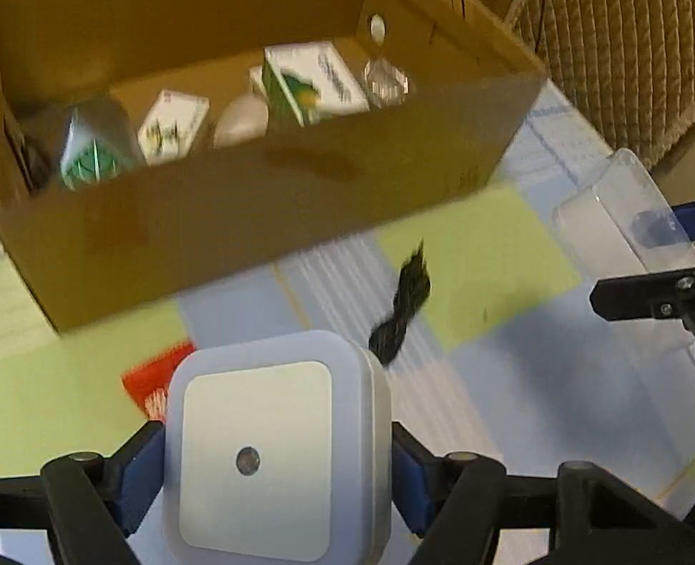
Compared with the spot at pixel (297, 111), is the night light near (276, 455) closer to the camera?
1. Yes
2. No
1
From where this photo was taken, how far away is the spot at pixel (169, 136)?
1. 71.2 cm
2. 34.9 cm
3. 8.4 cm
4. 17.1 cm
2
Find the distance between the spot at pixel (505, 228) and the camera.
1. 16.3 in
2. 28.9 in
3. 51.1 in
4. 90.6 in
1
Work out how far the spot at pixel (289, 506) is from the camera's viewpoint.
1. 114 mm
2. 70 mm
1
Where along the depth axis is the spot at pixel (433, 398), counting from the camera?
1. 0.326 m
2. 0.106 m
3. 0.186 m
1
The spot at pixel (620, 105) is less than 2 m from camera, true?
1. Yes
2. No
1
